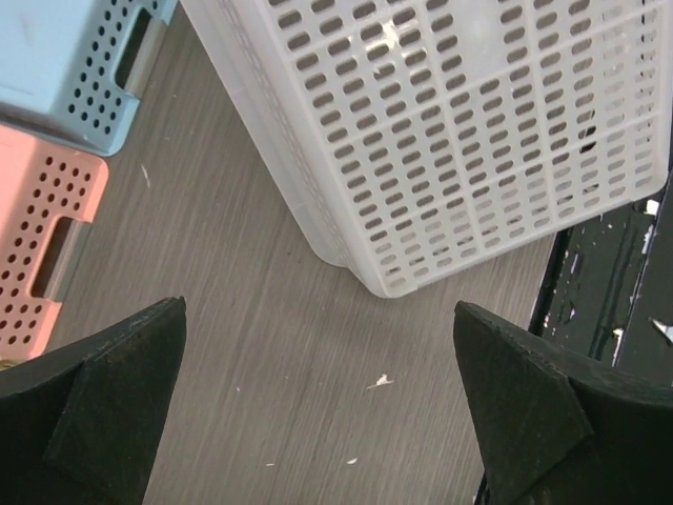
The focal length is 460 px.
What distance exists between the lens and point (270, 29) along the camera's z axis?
19.6 centimetres

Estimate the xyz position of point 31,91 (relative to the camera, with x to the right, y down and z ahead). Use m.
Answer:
(-0.252, -0.133, 0.366)

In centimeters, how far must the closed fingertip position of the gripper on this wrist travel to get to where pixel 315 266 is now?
25.5

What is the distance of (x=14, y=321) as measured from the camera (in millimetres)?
393

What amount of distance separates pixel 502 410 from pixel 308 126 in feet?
0.528

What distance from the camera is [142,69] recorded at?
438 millimetres

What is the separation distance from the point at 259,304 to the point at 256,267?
0.033 metres

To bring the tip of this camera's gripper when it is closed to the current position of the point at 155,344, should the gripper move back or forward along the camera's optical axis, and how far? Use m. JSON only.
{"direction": "back", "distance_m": 0.029}

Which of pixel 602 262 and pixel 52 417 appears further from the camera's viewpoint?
pixel 602 262

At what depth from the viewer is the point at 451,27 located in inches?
8.18

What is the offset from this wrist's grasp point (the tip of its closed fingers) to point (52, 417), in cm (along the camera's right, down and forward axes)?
(-4.2, 0.9, -7.4)

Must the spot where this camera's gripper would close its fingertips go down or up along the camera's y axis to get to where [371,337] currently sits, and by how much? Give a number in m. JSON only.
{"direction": "down", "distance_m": 0.054}

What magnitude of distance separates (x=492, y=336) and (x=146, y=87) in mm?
442

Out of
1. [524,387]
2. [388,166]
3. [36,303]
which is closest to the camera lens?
[524,387]

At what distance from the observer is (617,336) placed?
36.5 centimetres

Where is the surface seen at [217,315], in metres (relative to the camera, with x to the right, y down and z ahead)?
(-0.108, 0.057, 0.409)

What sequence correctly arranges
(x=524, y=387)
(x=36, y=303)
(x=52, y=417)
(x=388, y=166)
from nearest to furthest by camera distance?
1. (x=52, y=417)
2. (x=524, y=387)
3. (x=388, y=166)
4. (x=36, y=303)

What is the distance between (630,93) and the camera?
24.0 centimetres

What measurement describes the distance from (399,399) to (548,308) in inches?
5.67

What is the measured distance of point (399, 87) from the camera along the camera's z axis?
0.718 ft

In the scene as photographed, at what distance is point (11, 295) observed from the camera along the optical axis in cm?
38.3

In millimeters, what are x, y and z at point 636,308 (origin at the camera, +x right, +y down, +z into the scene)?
(240, 45, 365)

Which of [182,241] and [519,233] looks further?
[182,241]

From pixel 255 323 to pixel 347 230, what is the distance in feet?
0.592

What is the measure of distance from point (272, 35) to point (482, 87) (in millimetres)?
104

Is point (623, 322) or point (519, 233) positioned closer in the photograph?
point (519, 233)

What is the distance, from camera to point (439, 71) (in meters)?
0.217
